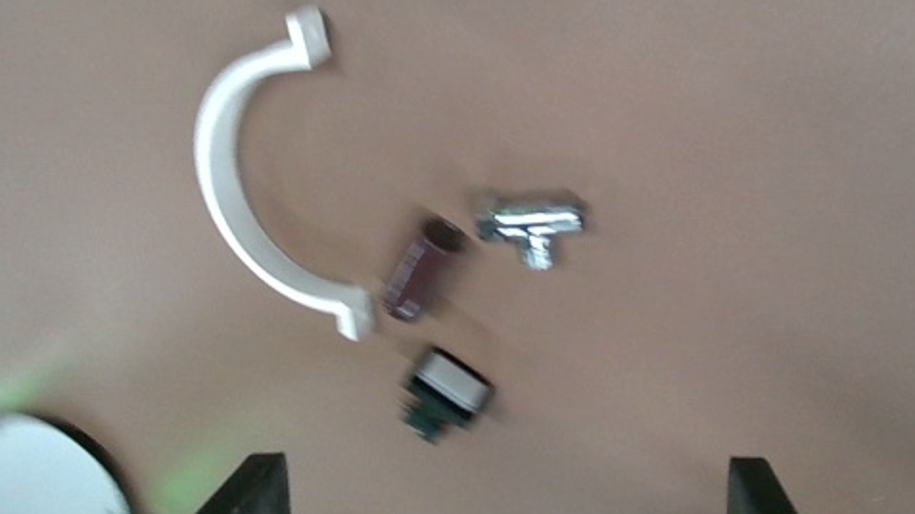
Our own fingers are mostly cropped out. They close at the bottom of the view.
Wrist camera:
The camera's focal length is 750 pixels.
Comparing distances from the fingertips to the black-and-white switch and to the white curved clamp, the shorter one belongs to the black-and-white switch.
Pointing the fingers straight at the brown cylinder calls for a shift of 2.7 inches left and 0.3 inches up.
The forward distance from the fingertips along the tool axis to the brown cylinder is 10.7 inches.
